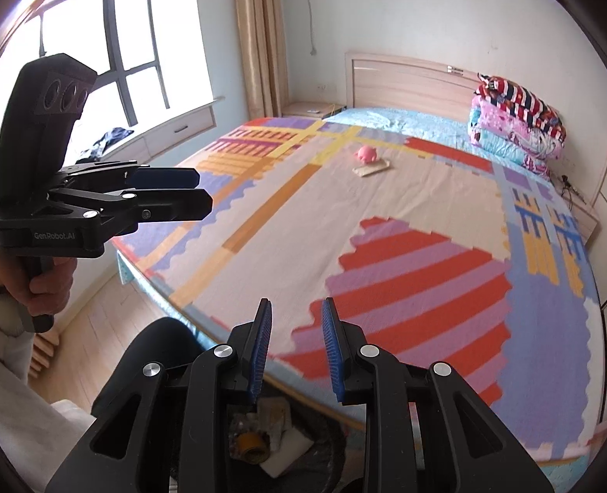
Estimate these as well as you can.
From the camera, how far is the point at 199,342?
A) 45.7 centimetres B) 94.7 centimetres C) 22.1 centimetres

A) 45.7 centimetres

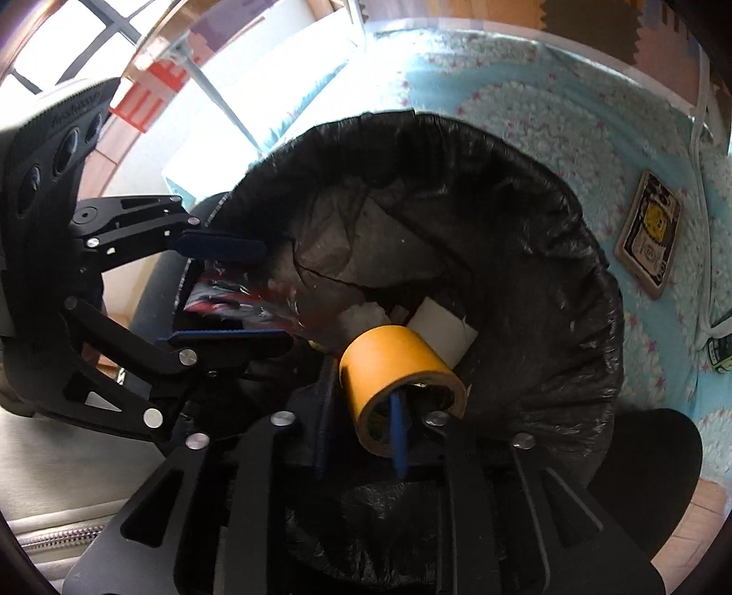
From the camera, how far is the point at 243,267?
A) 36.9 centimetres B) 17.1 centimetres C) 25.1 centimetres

B) 17.1 centimetres

